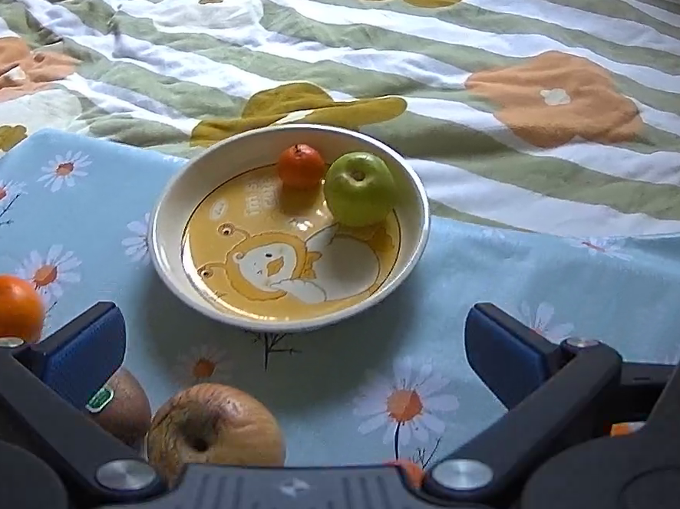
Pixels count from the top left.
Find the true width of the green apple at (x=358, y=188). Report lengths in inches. Around 2.0 in
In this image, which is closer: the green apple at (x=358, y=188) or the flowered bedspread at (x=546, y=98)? The green apple
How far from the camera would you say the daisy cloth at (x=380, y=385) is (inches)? Around 12.9 in
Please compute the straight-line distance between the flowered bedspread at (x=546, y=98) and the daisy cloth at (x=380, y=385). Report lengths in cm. Around 63.9 cm
